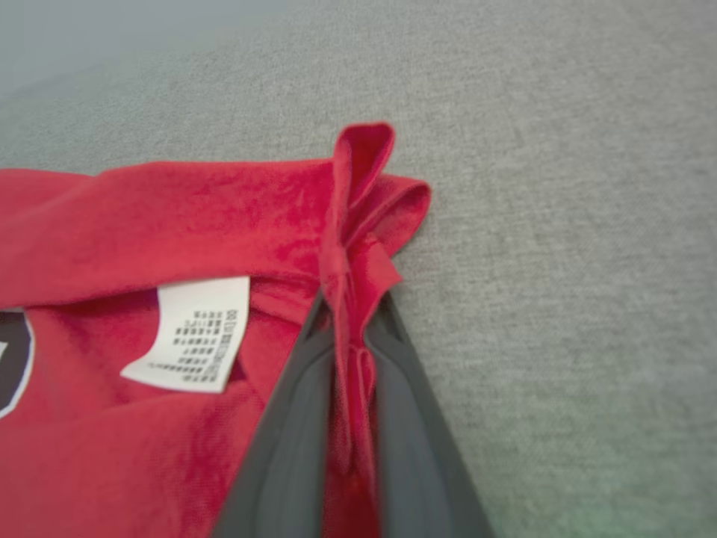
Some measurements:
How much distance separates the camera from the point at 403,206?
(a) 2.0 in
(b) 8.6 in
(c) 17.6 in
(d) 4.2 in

(d)

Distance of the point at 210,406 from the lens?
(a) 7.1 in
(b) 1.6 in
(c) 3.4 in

(c)

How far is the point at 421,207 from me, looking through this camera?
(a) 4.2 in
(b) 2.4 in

(a)

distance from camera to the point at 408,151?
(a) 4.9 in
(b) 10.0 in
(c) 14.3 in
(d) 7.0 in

(a)

